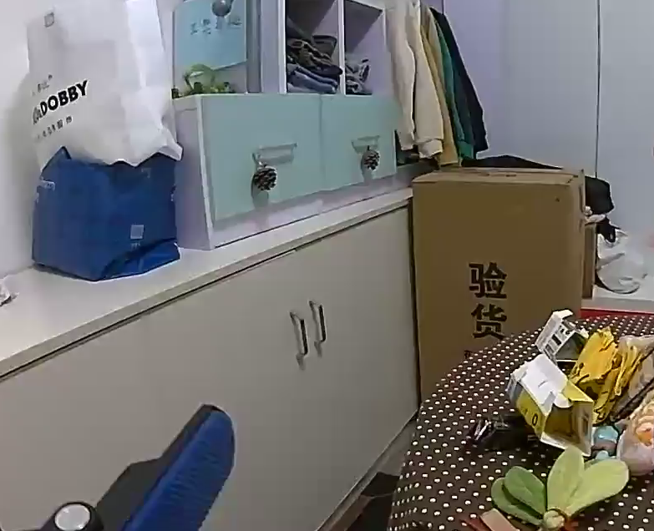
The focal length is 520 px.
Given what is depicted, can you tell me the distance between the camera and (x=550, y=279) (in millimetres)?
1236

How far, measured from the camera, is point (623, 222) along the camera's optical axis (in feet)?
5.533

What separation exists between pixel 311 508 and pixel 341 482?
0.135 meters

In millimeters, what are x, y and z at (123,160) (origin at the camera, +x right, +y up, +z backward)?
(-349, 170, -804)

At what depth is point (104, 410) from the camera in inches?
25.95

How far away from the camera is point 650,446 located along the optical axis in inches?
11.97

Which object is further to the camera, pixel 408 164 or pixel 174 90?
pixel 408 164

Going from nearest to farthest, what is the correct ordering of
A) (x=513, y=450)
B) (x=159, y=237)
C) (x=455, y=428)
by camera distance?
1. (x=513, y=450)
2. (x=455, y=428)
3. (x=159, y=237)

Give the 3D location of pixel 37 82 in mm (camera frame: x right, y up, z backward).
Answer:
(-552, 323, -796)

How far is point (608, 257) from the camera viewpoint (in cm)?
154.8

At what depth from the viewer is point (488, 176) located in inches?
51.80

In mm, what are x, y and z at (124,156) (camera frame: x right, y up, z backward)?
(-345, 175, -797)

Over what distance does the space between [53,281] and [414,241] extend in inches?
37.30

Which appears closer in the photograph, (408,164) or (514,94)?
(408,164)

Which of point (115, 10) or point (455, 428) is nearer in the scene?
point (455, 428)

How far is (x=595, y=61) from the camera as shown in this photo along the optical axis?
1591 millimetres

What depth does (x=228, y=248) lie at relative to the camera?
977 millimetres

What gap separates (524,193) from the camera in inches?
47.66

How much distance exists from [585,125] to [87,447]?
1832mm

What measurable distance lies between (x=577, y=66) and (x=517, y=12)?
1.041 feet

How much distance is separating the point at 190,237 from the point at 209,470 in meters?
0.938

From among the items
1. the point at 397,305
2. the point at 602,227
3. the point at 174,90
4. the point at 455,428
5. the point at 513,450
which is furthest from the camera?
the point at 602,227

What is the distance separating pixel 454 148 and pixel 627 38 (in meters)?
0.820
